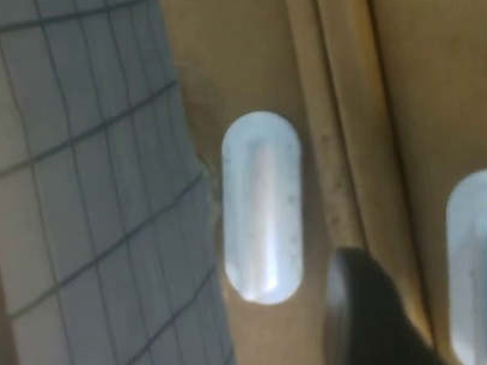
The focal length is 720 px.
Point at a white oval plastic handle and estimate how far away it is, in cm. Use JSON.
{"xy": [261, 143], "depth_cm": 14.8}
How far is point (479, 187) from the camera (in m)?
0.13
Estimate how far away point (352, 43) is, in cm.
13.6
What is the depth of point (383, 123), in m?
0.14
